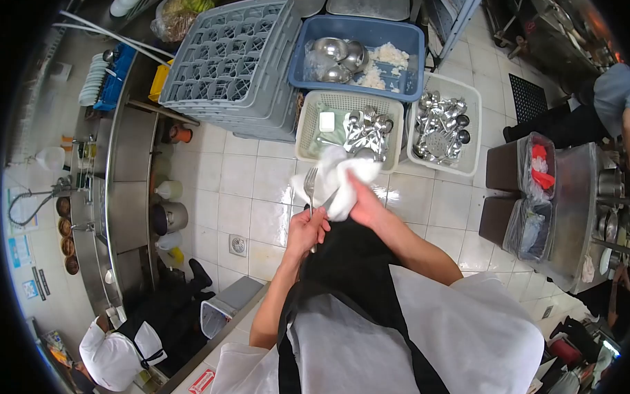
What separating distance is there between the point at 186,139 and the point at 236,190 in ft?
2.385

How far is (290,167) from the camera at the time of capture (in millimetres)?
1419

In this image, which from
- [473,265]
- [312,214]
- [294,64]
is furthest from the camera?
[473,265]

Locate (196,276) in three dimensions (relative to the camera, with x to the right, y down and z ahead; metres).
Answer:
(-1.122, 0.736, 1.683)

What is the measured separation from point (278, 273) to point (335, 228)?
0.959ft

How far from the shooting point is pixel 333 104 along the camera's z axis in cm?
85.8

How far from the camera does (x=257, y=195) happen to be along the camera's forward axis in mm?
1507

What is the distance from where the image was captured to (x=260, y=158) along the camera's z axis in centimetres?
148.3

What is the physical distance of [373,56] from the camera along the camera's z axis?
82.5cm

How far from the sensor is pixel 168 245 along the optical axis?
1.519m

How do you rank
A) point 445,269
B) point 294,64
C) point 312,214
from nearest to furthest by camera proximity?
point 445,269 < point 312,214 < point 294,64

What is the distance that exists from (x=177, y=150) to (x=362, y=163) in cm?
189.1

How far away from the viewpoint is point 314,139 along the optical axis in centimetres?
88.8

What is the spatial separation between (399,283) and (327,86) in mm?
730

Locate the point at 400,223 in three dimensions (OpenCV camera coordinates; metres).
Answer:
(0.185, 0.058, 0.436)

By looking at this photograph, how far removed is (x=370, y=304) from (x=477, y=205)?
1399 millimetres

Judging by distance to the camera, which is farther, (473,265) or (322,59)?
(473,265)

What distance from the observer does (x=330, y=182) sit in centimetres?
51.2

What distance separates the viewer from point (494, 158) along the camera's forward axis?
3.366 ft

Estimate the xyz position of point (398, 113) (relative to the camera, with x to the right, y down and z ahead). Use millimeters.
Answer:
(316, -324, 736)

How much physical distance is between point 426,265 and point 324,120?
68.9cm

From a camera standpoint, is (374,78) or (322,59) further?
(374,78)
